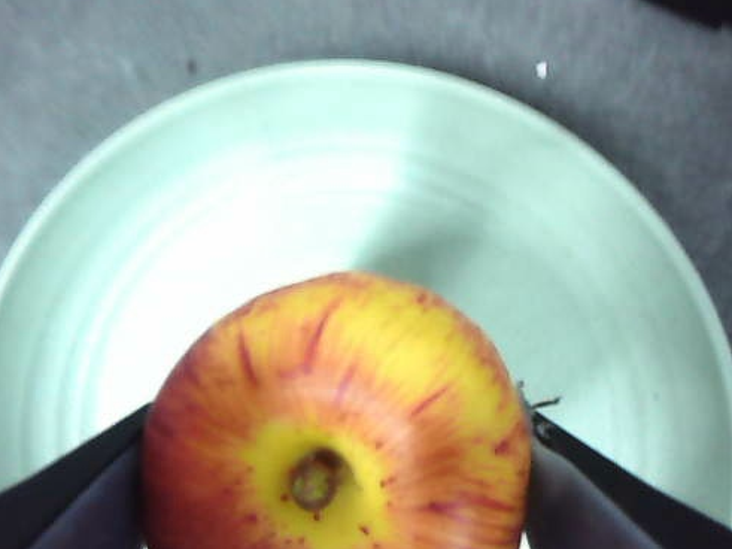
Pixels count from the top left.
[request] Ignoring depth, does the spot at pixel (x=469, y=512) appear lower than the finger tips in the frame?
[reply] yes
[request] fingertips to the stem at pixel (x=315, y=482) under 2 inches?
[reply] yes
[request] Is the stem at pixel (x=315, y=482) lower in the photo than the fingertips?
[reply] yes
